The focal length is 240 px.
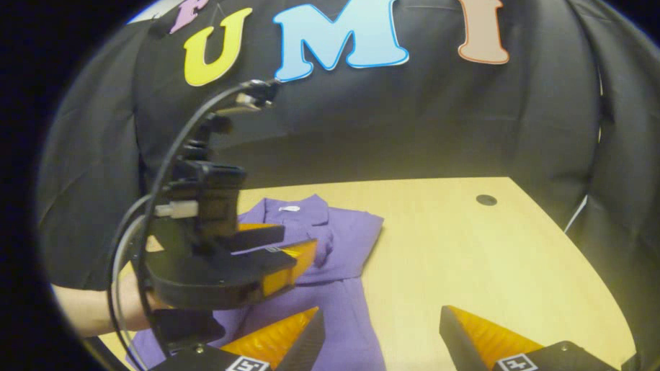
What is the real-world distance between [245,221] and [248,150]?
0.897ft

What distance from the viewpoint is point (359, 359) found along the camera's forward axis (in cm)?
20.2

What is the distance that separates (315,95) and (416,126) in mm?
281

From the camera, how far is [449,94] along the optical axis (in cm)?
49.8

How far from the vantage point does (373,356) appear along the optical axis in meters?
0.203

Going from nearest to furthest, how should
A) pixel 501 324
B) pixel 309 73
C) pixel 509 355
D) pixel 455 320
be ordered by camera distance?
pixel 509 355 < pixel 455 320 < pixel 501 324 < pixel 309 73

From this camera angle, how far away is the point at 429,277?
1.007 feet

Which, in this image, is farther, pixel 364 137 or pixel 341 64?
pixel 364 137

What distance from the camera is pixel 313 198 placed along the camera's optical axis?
581mm

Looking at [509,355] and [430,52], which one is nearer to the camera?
[509,355]

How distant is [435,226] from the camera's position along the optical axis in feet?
1.391

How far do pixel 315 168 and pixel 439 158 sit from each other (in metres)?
0.360

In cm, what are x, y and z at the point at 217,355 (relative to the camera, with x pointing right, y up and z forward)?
(-5.7, -7.9, 6.7)

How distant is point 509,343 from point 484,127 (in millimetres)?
634

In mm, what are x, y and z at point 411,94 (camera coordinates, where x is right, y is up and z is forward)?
(189, 269, 520)

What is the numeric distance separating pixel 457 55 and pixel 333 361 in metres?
0.730

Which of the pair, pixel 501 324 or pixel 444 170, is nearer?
pixel 501 324

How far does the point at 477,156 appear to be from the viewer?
0.568m

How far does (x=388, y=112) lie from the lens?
1.834ft

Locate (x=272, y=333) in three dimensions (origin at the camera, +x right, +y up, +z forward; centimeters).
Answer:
(-3.8, -9.1, 10.4)

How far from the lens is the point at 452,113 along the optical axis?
0.524 metres

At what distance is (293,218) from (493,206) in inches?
18.98

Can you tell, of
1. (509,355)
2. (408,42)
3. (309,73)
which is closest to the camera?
(509,355)
